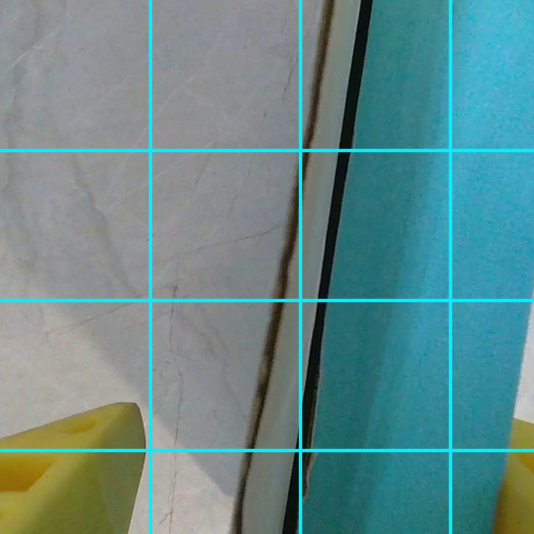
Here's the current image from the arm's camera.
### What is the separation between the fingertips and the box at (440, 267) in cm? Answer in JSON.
{"value_cm": 5.4}

